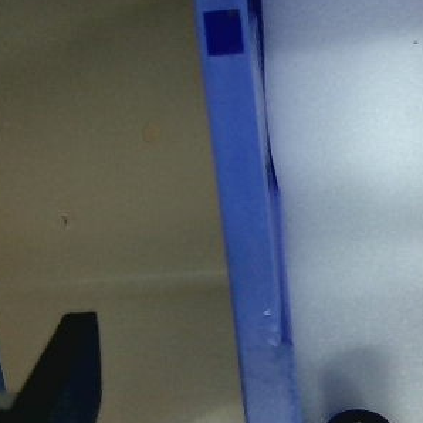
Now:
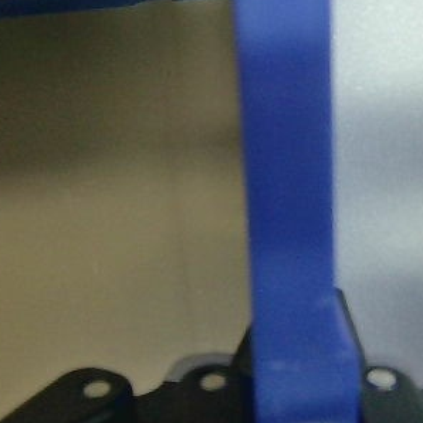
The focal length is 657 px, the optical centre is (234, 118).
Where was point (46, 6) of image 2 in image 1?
out of view
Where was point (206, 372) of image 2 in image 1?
on the gripper
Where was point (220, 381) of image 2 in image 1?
on the gripper
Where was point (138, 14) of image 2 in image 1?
out of view
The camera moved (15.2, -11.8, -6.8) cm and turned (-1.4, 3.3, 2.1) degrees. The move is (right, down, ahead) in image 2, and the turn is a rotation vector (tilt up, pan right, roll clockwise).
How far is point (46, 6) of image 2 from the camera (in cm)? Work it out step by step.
Match in image 1: out of view, so can't triangulate
Depth: about 31.6 cm
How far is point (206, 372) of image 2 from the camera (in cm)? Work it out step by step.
Match in image 1: it moves with the camera, so can't triangulate
Depth: about 11.6 cm
